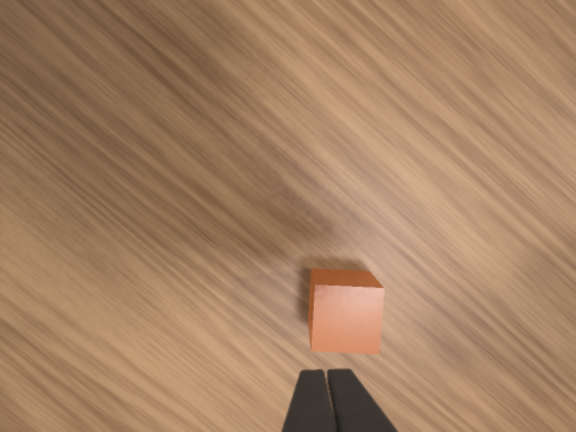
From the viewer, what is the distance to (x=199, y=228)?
18.0cm

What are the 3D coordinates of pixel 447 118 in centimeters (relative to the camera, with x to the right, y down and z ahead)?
(7.1, -4.3, 17.5)

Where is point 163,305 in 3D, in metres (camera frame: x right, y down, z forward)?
(-0.058, 0.042, 0.184)

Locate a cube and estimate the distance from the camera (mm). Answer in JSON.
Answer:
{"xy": [344, 312], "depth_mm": 156}

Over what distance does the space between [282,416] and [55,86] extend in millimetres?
185

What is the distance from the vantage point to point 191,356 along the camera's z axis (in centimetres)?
18.7

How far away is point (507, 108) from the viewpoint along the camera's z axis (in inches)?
6.87

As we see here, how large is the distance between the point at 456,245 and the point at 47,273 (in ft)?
0.62

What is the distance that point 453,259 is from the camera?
0.18 metres

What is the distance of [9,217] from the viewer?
179 mm

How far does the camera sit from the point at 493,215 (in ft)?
0.59

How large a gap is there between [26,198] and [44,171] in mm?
15

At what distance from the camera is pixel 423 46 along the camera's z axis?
0.17 metres

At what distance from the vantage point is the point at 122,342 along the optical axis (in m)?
0.19

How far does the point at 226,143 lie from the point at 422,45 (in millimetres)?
96
